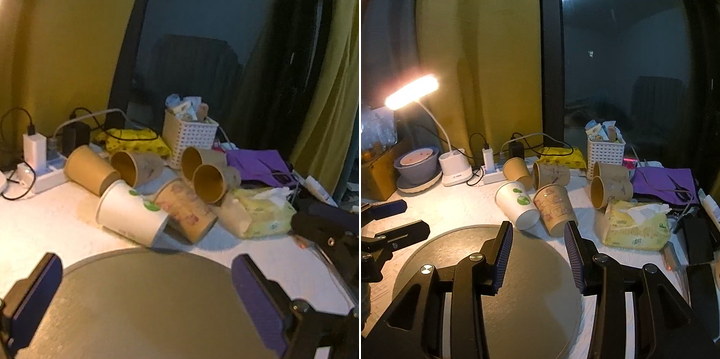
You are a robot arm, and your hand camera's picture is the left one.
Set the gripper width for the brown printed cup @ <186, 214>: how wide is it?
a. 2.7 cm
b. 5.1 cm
b. 5.1 cm

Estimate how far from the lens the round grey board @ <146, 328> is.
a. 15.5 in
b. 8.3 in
b. 8.3 in

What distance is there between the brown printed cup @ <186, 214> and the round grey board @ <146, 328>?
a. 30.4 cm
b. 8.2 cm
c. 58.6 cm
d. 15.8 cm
d. 15.8 cm

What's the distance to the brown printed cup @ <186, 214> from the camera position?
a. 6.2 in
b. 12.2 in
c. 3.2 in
b. 12.2 in

